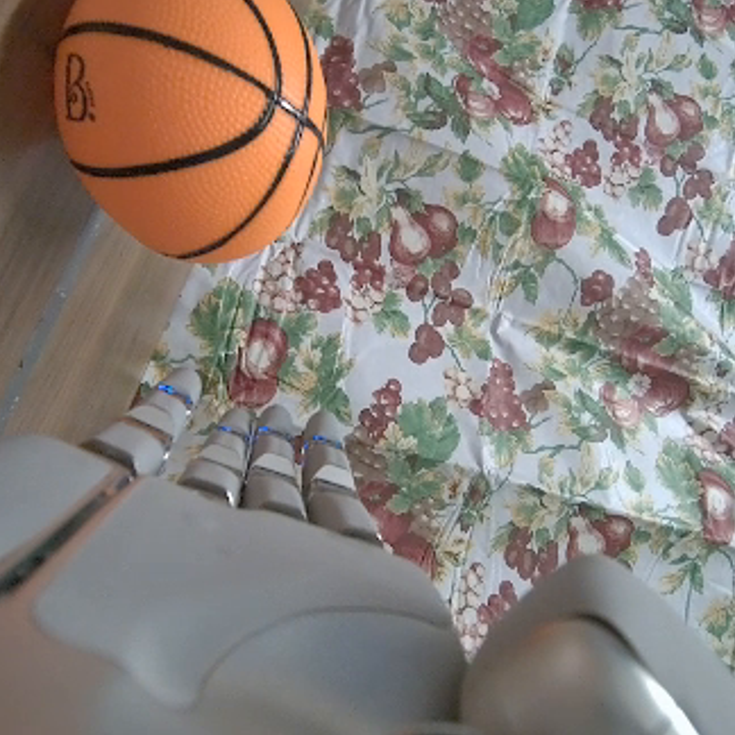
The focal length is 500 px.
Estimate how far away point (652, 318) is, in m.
0.643
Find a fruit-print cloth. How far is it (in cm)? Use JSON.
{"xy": [541, 296], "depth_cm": 64.0}
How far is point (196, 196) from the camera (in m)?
0.192
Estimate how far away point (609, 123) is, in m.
0.686
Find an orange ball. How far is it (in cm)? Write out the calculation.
Pixel: (189, 73)
Opposite edges: (57, 113), (323, 113)
Apparent span = 323 − 57 = 266 px
True span ≈ 9.9 cm
Distance from the camera = focal length × true span ÷ apparent span = 500 × 9.9 ÷ 266 = 18.6 cm
